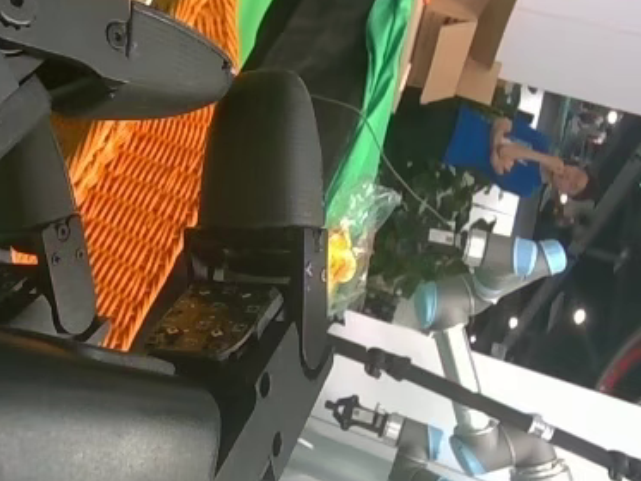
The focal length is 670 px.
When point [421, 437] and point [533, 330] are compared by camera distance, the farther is point [533, 330].
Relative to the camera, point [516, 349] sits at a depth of 5.90 meters.
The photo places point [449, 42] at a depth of 2.43 meters.
